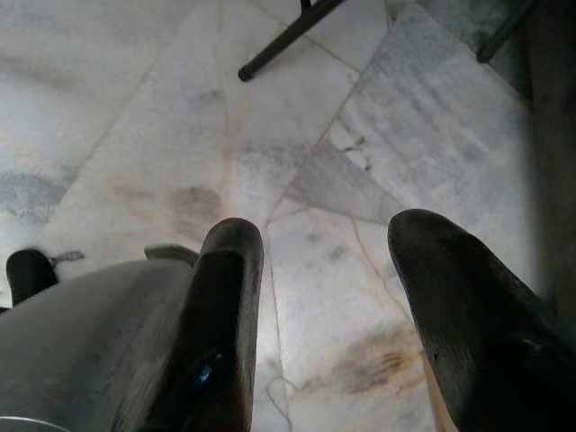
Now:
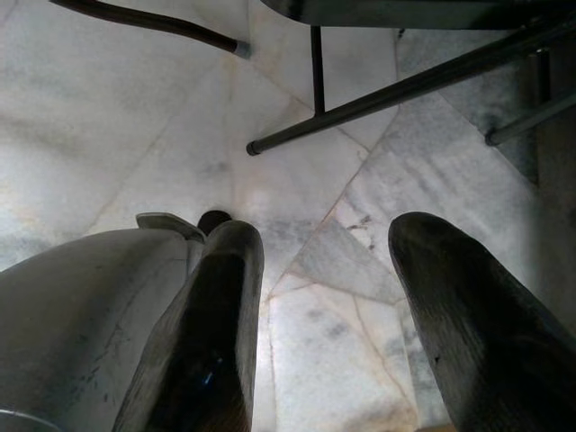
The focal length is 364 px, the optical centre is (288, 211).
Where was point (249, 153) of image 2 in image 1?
[241, 79]
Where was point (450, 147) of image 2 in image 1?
[441, 66]
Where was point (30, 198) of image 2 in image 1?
[27, 133]
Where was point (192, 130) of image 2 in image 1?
[182, 59]
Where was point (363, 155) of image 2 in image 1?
[354, 77]
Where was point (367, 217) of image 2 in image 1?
[362, 139]
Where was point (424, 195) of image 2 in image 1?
[417, 115]
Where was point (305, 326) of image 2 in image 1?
[305, 250]
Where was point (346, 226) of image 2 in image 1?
[340, 148]
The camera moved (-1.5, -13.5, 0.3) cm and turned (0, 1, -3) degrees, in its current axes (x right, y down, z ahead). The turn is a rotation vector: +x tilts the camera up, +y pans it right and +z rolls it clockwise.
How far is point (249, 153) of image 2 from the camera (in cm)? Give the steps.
In image 1: (241, 79)
Lens distortion: small
Corrected for the turn = (241, 79) rotated by (0, -1, 3) degrees = (242, 76)
Disparity in y = 76 − 153 = -77 px
Pixels from centre = 76 − 211 = -135 px
Depth = (focal length × move down − pixels from centre × move ahead) ÷ disparity = (364 × (-13.5) − (-135) × 0.3) ÷ (-77) = (-4914 − (-40.5)) ÷ (-77) = -4873.5 ÷ (-77) = 63.3 cm
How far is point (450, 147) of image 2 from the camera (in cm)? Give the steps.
In image 1: (441, 66)
Lens distortion: small
Corrected for the turn = (441, 66) rotated by (0, -1, 3) degrees = (441, 75)
Disparity in y = 75 − 147 = -72 px
Pixels from centre = 75 − 211 = -136 px
Depth = (focal length × move down − pixels from centre × move ahead) ÷ disparity = (364 × (-13.5) − (-136) × 0.3) ÷ (-72) = (-4914 − (-40.8)) ÷ (-72) = -4873.2 ÷ (-72) = 67.7 cm
